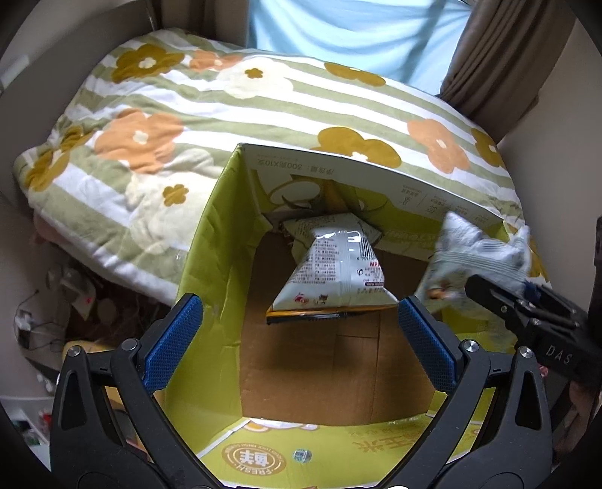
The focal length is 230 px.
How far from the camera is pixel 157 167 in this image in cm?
48.9

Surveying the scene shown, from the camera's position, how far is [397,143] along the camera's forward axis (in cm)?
67.6

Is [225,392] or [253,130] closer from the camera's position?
[225,392]

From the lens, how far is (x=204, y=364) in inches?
5.47

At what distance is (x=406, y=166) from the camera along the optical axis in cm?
64.1

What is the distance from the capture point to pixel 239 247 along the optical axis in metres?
0.22

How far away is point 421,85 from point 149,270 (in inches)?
60.29

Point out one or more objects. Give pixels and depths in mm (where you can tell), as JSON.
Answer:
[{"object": "open green cardboard box", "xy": [211, 240], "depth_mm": 155}, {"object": "floor", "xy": [56, 300]}, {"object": "white snack bag", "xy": [335, 267], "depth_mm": 189}]

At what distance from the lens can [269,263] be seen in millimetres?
257

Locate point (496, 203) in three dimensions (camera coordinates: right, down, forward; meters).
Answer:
(0.763, -0.100, 0.661)

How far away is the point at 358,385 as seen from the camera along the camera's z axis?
211mm

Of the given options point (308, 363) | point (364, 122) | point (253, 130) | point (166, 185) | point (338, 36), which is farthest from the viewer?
point (338, 36)

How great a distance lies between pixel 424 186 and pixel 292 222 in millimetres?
143

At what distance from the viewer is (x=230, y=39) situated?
2.929 ft

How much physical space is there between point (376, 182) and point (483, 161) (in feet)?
3.12

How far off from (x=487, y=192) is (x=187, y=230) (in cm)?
99.7

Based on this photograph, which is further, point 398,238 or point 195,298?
point 398,238

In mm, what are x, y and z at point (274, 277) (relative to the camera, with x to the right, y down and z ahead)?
(-29, 53, 252)
